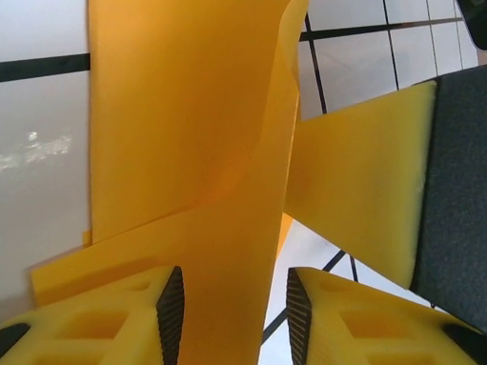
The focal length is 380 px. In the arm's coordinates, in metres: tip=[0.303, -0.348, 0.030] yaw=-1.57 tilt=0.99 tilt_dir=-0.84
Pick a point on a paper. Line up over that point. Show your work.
Paper: pixel (184, 88)
Going straight down, the gripper lands at: (235, 283)
Gap right in the picture ~ -0.002 m
Gap up in the picture ~ 0.053 m
Picture right, in the arm's axes = (cos(yaw), sin(yaw)) = (cos(-1.57), sin(-1.57)) = (0.001, -1.000)
Picture up, in the arm's axes = (-sin(yaw), cos(yaw)) = (1.000, 0.001)
Move = gap right * picture right + gap up * picture up = -0.002 * (0.001, -1.000) + 0.053 * (1.000, 0.001) = (0.053, 0.002) m
Target = tip + move = (0.303, -0.348) + (0.053, 0.002) = (0.356, -0.346) m
Length of the move = sqrt(0.053**2 + 0.002**2) = 0.053 m
Lined up to begin with (within 0.02 m)? 0.053 >= 0.02, so no
